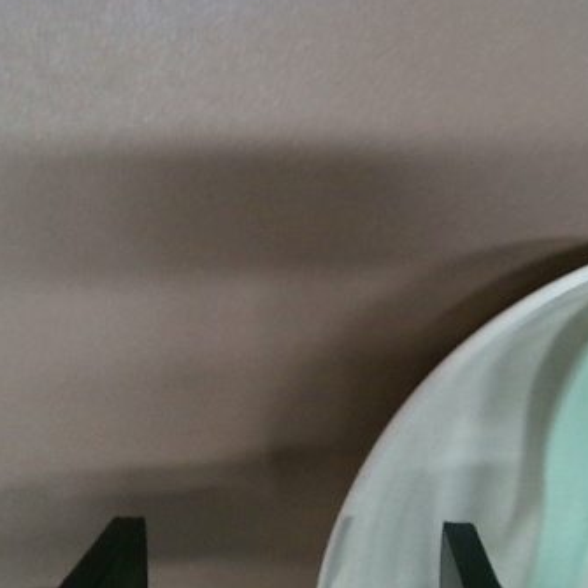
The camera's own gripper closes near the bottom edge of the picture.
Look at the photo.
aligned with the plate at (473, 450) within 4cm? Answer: No.
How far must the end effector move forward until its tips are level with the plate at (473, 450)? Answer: 0.024m.
